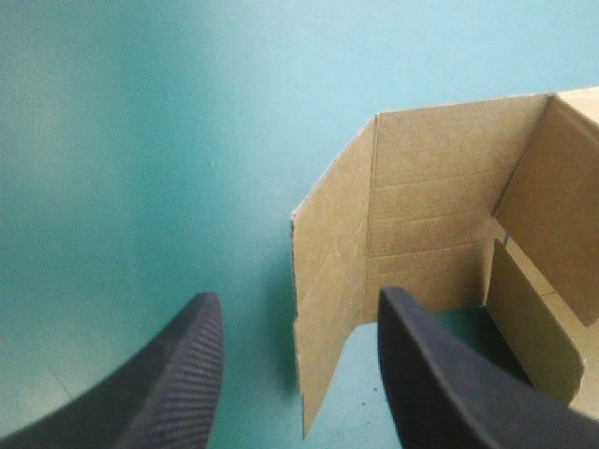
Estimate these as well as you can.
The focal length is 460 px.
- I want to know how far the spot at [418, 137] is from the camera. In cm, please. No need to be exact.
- 26 cm
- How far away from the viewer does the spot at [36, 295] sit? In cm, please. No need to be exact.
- 34 cm
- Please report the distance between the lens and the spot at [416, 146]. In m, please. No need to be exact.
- 0.26 m
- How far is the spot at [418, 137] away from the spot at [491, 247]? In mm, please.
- 122 mm
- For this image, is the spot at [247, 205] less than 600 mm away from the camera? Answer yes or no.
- yes
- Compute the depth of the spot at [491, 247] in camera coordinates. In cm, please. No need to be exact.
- 33 cm
